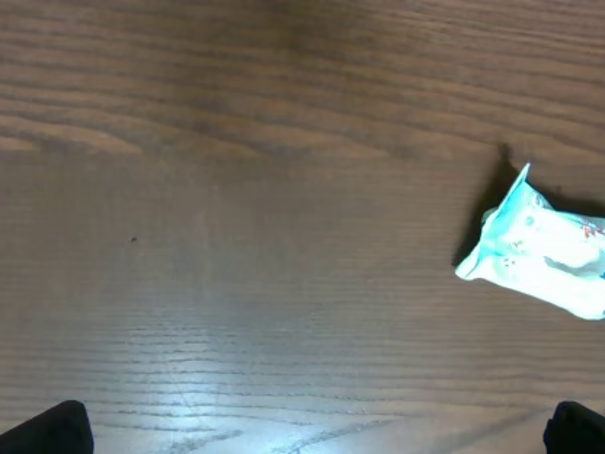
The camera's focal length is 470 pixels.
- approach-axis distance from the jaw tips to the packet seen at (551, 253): 208 millimeters
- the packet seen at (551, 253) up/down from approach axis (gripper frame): down: 57 millimeters
